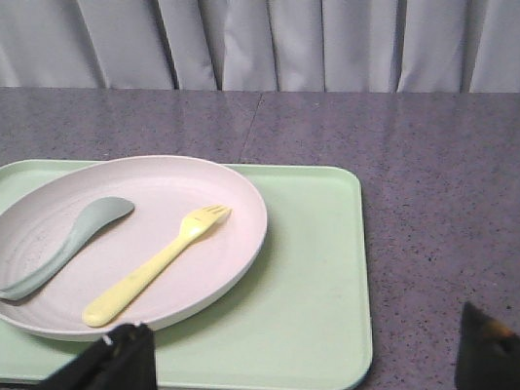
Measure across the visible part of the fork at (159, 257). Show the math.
Physical span ≈ 15.4 cm
Edges: (87, 324), (218, 204)
Apparent span = √((218 - 87)² + (324 - 204)²) = 178 px
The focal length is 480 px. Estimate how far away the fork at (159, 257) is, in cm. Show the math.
Distance from the camera = focal length · physical span / apparent span = 480 · 15.4 / 178 = 41.5 cm
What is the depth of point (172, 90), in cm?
71.0
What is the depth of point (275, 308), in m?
0.35
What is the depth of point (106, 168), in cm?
46.4
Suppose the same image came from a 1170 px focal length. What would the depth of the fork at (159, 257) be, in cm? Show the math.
Distance from the camera = focal length · physical span / apparent span = 1170 · 15.4 / 178 = 101.2 cm
